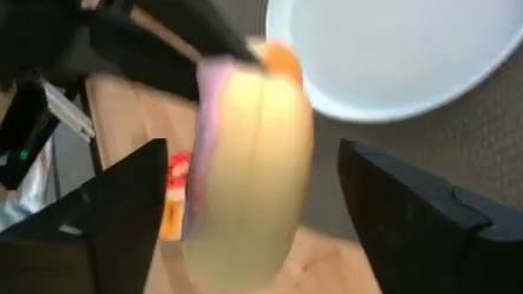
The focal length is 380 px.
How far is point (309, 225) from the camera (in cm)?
26.4
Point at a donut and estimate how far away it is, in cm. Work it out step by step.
Location: (245, 166)
Endpoints: (191, 162), (311, 173)
Apparent span = sqrt((311 - 191)^2 + (173 - 162)^2) = 121 px
True span ≈ 2.9 cm
Depth = focal length * true span / apparent span = 380 * 2.9 / 121 = 9.1 cm
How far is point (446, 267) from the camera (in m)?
0.067
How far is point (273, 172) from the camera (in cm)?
8.9
